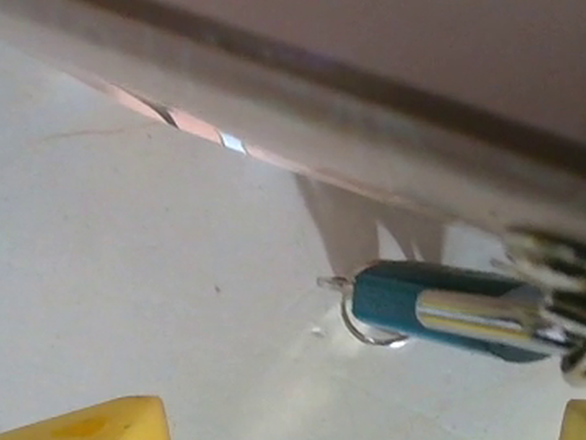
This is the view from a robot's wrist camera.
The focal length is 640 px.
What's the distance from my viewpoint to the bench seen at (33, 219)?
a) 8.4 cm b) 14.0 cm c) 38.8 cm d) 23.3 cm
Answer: b
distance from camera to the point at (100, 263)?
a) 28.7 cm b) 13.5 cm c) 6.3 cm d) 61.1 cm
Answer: b
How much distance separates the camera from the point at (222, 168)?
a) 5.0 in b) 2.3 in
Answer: a
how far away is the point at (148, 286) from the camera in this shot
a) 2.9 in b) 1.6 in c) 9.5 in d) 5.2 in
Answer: d
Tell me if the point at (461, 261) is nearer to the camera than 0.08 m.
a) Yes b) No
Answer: b
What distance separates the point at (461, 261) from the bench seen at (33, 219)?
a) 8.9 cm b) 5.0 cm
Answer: a
